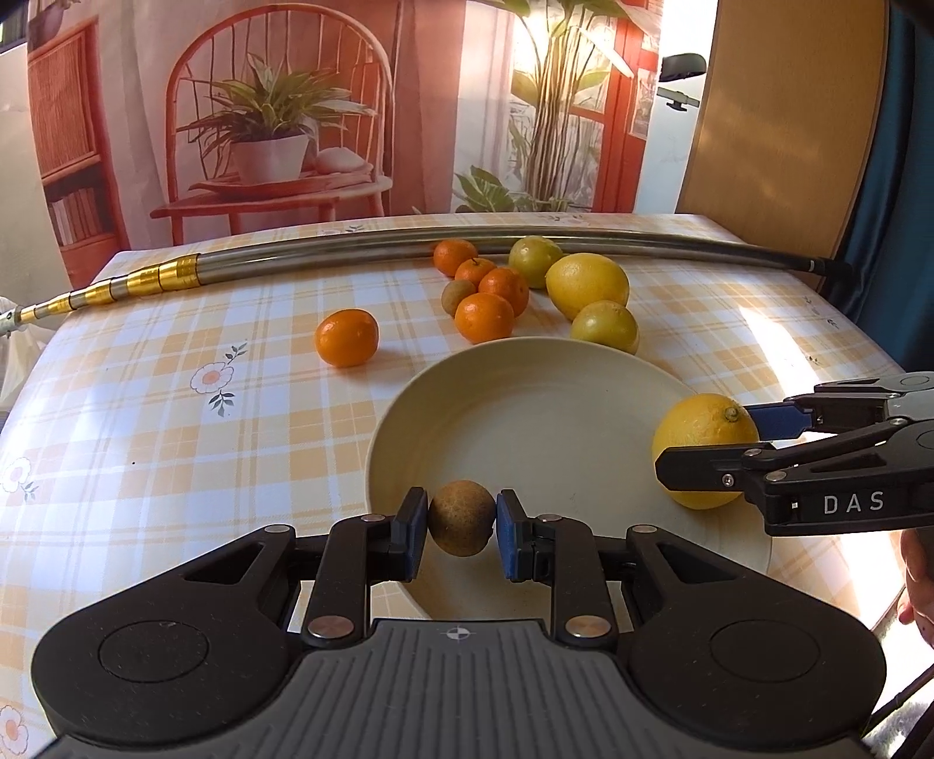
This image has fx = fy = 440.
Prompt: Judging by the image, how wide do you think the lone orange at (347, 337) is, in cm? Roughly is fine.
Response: 4

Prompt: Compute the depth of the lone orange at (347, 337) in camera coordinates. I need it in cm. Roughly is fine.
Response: 25

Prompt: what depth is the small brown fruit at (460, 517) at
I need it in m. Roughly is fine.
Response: 0.13

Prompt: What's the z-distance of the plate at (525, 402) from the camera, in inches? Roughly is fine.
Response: 10

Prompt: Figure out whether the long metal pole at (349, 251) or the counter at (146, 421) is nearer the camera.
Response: counter

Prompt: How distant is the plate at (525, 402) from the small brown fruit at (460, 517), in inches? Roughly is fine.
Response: 5

